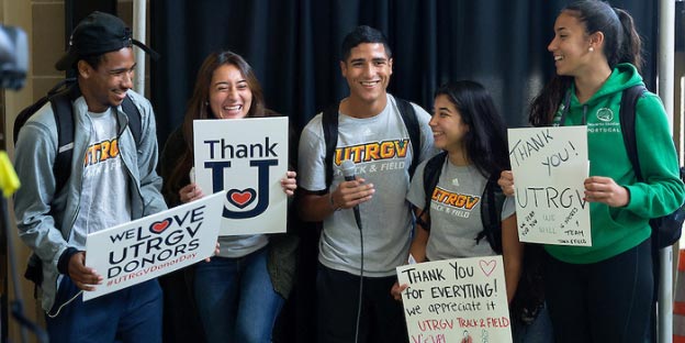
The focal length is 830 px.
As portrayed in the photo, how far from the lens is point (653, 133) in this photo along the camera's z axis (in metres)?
2.41

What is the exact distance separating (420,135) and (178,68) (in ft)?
3.50

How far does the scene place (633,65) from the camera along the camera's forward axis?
258cm

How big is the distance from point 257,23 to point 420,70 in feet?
2.19

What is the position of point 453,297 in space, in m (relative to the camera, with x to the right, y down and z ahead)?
(0.36, 0.41, 2.68)

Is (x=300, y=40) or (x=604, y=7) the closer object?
(x=604, y=7)

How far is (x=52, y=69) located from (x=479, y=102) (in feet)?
6.06

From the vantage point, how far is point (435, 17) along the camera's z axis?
319 cm

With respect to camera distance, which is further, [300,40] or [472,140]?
[300,40]

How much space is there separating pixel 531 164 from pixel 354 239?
664mm

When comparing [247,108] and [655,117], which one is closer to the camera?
[655,117]

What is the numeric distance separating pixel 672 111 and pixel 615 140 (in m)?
0.64

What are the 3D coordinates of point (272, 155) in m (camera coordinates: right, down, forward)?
(-0.23, -0.05, 2.75)

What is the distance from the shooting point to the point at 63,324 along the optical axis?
8.20ft

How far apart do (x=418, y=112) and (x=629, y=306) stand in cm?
94

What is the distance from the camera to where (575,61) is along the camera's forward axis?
2.53 metres

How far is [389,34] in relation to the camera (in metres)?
3.23

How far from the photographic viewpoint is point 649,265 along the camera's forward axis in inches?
98.7

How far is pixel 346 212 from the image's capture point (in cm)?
284

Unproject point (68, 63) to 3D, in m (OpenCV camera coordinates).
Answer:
(-0.83, -0.33, 2.50)

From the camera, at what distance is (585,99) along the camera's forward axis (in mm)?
2566
